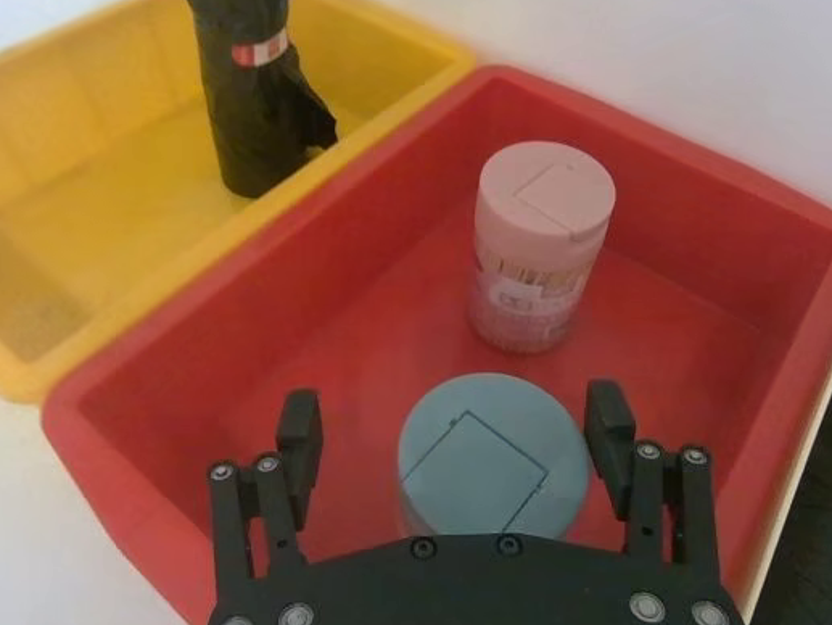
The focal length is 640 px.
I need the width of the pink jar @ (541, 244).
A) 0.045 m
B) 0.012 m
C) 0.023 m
A

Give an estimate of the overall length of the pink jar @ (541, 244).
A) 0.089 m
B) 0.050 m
A

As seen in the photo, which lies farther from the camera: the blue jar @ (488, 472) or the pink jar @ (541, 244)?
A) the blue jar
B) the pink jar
B

